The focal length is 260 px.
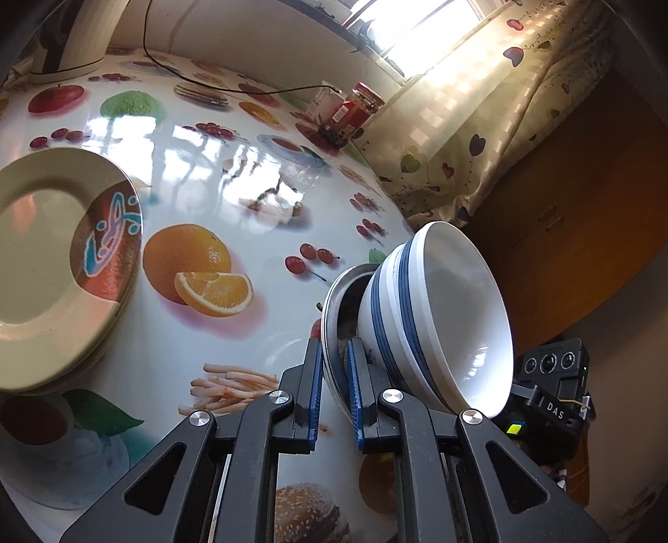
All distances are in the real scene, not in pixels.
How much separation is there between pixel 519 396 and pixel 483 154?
61.6cm

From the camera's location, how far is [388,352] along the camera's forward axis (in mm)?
98

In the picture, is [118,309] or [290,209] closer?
[118,309]

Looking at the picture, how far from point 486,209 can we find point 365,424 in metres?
1.134

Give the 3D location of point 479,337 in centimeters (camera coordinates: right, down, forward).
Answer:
(9.9, 4.4, 15.2)

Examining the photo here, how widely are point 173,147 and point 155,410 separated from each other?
0.740ft

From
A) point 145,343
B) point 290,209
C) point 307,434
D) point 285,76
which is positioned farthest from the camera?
point 285,76

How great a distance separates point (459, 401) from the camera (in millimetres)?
85

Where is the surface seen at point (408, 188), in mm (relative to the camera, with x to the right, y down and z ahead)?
(198, -222, 645)

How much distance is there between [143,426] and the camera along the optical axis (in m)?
0.084

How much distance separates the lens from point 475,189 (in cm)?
60.4

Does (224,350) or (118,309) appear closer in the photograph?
(118,309)

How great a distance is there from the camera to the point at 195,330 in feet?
0.436

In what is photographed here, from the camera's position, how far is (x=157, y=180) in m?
0.165

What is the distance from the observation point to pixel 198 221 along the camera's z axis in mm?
175

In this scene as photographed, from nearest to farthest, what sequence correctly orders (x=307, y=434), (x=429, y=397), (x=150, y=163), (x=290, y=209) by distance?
1. (x=307, y=434)
2. (x=429, y=397)
3. (x=150, y=163)
4. (x=290, y=209)

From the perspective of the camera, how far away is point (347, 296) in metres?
0.135

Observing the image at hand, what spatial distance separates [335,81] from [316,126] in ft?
0.640

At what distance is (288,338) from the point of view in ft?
0.571

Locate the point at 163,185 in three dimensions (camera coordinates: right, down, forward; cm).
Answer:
(-13.7, -7.1, 16.7)

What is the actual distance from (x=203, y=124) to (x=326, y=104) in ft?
0.988

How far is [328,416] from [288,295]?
0.309 feet

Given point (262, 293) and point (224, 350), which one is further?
point (262, 293)
